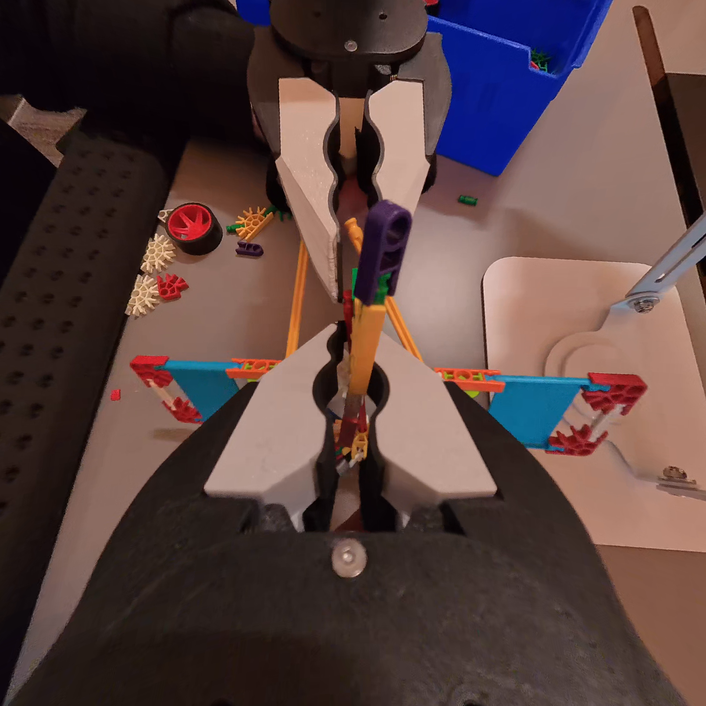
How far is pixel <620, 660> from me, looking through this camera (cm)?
Approx. 4.2 cm.

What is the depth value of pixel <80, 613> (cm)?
Approx. 4.6 cm.

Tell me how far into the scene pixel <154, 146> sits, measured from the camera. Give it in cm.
Approx. 28.6 cm.

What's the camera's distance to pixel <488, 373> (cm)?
Approx. 14.8 cm.

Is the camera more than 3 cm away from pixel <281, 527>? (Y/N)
Y.

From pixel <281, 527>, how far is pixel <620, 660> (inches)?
Approx. 2.1 in.

